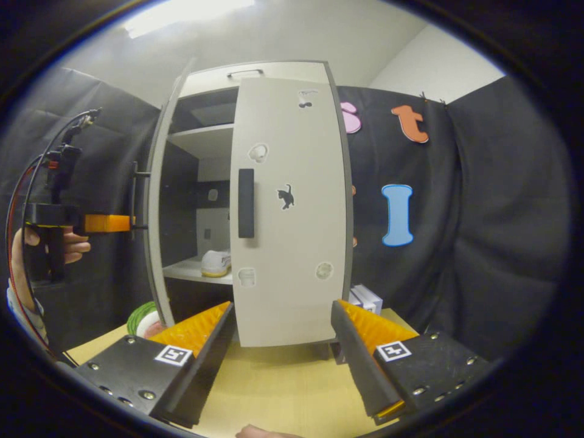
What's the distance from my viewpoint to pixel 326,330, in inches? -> 15.9 inches
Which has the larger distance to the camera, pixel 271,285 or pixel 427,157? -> pixel 427,157
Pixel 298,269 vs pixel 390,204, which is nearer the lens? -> pixel 298,269
